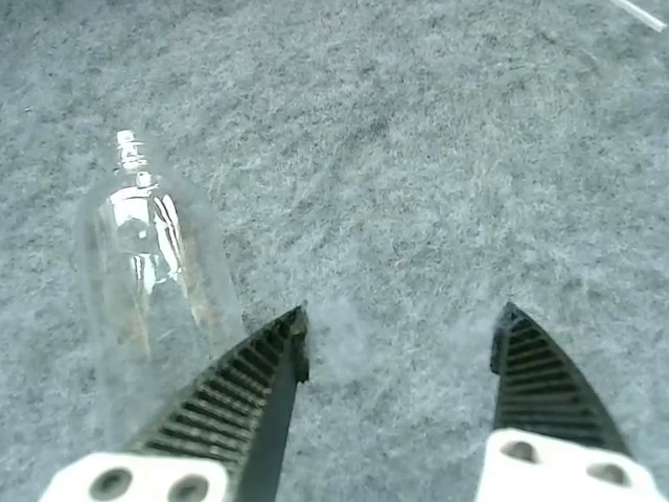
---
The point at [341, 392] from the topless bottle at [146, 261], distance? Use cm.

8.2 centimeters.

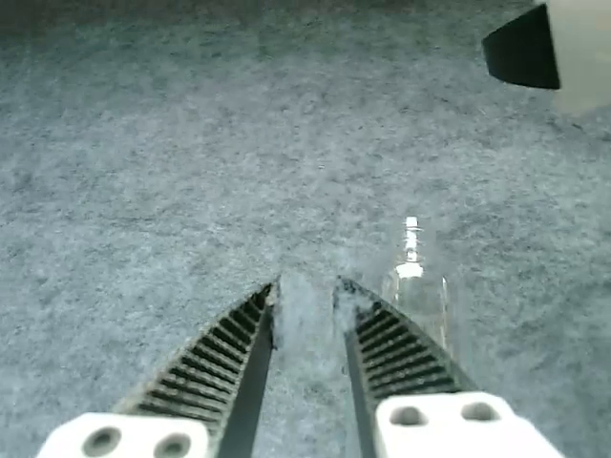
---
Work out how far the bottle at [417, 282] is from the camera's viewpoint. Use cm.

19.3 centimeters.

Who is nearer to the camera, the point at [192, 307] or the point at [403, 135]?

The point at [192, 307].

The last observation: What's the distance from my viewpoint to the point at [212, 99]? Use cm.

27.6 centimeters.

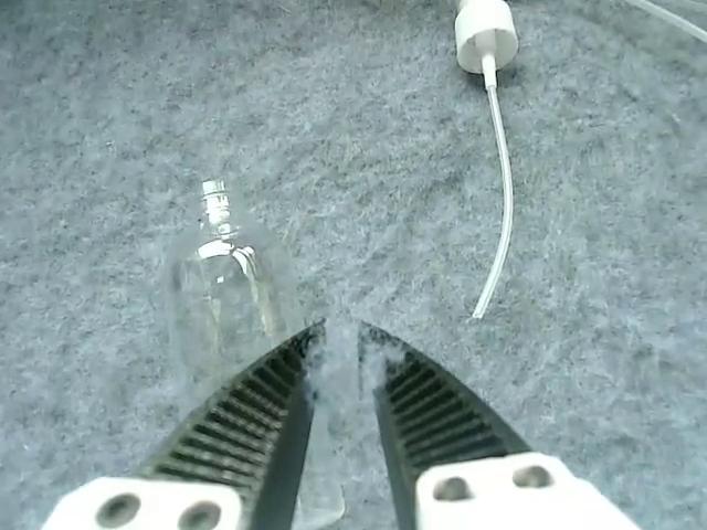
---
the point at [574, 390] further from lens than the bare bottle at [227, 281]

No.

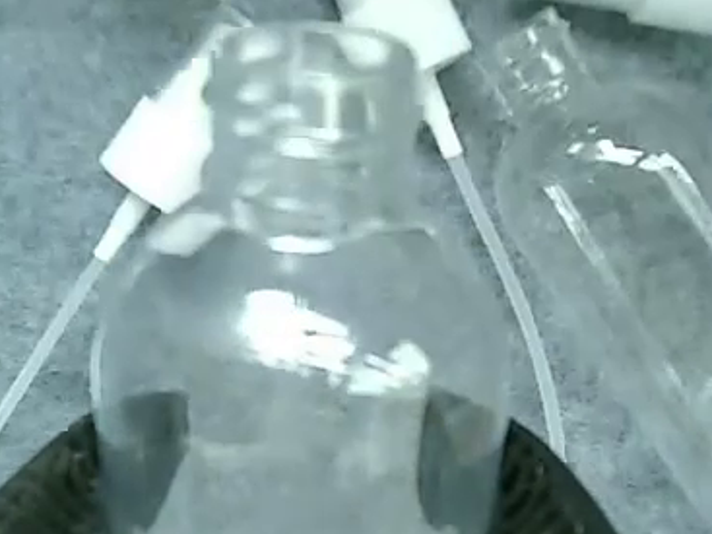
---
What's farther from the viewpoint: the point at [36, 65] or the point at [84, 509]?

The point at [36, 65].

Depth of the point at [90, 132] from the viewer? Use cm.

19.3 centimeters.

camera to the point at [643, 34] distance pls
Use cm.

18.6 centimeters.

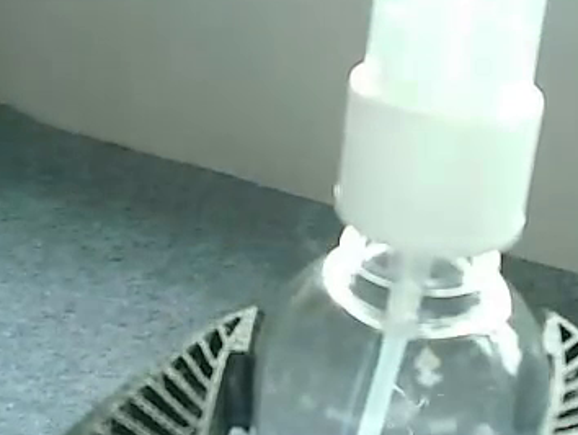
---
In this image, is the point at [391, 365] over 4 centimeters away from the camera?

Yes.

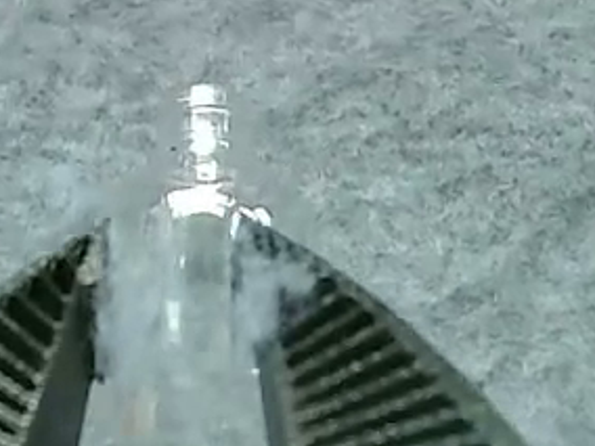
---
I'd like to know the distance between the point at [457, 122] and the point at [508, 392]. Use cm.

5.8 centimeters.

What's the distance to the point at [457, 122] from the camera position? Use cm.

21.1 centimeters.

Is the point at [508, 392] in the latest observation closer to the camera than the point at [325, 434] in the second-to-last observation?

No.

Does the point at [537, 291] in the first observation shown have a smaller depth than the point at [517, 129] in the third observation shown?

Yes.

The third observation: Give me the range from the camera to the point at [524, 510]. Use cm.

7.0 centimeters.

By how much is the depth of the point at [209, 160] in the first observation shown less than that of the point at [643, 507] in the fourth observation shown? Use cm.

3.0 centimeters.

